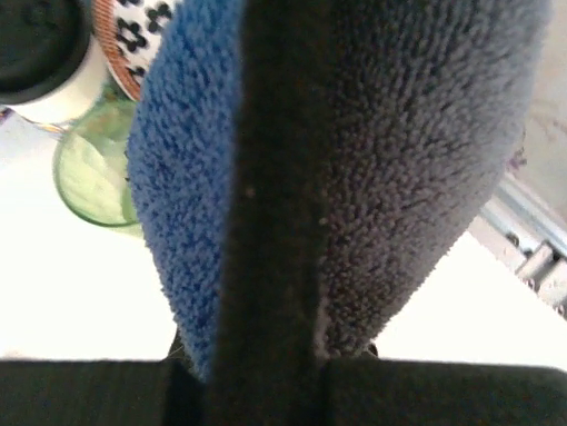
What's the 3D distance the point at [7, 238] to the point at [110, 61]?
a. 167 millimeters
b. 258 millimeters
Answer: a
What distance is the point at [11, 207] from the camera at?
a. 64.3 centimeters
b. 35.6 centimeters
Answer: b
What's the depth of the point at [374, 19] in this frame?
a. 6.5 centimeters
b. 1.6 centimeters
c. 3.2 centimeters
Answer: a
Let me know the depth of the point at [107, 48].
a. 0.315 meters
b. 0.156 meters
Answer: a
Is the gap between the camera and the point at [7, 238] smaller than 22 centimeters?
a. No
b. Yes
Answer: a
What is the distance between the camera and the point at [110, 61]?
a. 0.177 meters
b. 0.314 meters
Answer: b
